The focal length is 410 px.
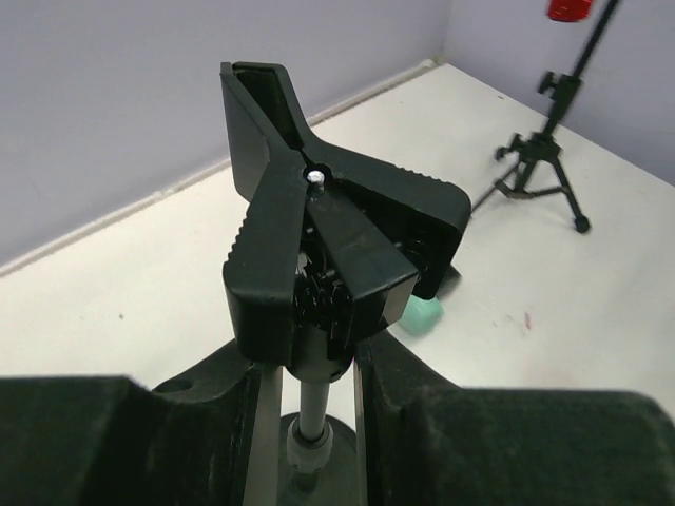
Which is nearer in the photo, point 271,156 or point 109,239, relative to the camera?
point 271,156

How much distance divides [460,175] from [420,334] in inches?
9.87

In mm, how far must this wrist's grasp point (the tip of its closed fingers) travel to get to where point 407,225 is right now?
72

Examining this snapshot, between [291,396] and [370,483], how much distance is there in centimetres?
31.4

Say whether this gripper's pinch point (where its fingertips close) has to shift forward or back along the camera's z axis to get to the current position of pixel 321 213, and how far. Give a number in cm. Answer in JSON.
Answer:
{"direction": "back", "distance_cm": 6.6}

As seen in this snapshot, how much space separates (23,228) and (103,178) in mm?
96

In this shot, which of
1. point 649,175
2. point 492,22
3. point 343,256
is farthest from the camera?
point 492,22

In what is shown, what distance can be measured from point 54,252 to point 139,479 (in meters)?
0.509

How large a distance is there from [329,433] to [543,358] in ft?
0.896

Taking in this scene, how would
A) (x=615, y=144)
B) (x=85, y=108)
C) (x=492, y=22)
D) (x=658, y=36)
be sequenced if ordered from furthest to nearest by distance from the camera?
(x=492, y=22), (x=615, y=144), (x=658, y=36), (x=85, y=108)

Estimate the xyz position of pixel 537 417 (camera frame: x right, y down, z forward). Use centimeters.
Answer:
(1.5, 1.2, 3.2)

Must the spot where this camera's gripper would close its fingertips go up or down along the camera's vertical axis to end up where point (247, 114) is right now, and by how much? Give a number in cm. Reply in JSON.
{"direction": "up", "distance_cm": 5.3}

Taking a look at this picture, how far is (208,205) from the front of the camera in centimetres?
50.4

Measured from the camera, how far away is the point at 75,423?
32 mm

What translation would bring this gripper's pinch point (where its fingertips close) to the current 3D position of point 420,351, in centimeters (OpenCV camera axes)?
(8.3, 7.1, 24.8)

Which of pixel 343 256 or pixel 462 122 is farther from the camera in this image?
pixel 462 122

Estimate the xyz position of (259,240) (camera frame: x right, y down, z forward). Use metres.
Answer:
(-0.014, -0.003, 0.074)

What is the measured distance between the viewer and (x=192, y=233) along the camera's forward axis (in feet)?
1.558

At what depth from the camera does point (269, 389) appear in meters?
0.095

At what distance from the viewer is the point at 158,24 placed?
40.6 cm

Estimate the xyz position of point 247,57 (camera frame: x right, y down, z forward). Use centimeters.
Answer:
(-11.2, -24.3, 49.6)

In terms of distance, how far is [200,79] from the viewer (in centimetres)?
47.3

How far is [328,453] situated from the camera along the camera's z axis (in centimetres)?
21.9

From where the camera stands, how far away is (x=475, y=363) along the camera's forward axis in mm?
392

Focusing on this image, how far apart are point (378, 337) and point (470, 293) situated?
1.184 ft

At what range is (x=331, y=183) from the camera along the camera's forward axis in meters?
0.089

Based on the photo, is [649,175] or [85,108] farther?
[649,175]
